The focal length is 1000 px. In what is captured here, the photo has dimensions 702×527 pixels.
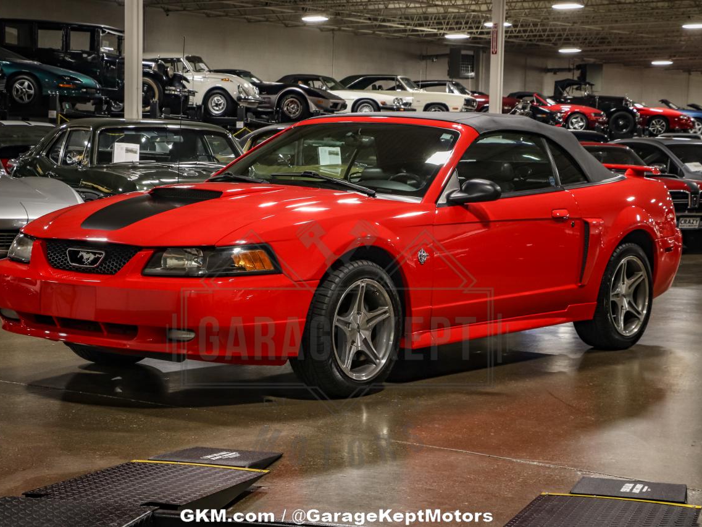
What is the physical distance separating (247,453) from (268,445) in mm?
247

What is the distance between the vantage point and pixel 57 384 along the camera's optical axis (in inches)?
198

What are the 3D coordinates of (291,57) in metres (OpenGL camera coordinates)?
(-2.21, 7.68, -37.22)

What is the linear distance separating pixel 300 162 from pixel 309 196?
2.36 ft

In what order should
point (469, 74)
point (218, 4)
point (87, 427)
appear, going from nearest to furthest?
1. point (87, 427)
2. point (218, 4)
3. point (469, 74)

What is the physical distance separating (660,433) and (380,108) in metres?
23.6

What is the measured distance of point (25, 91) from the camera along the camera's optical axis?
1890cm

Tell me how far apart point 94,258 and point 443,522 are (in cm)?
221

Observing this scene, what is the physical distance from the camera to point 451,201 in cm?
514

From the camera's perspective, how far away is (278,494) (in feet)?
11.1

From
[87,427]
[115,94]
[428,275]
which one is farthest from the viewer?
[115,94]

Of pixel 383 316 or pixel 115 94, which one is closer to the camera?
pixel 383 316

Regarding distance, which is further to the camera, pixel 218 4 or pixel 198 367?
pixel 218 4

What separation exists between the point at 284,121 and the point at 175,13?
1200 cm

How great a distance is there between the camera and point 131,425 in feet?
13.9

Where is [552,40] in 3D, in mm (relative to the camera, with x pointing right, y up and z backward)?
(8546, 9465, -42586)

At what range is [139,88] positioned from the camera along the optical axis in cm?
1292

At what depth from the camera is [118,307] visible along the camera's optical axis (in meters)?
4.38

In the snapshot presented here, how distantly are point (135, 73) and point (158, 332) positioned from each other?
9.05 metres

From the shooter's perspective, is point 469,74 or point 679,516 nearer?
point 679,516

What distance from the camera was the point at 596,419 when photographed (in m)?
4.59

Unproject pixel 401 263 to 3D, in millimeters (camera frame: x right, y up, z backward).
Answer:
(248, 0, -4914)

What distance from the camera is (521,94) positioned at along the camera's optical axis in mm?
32169
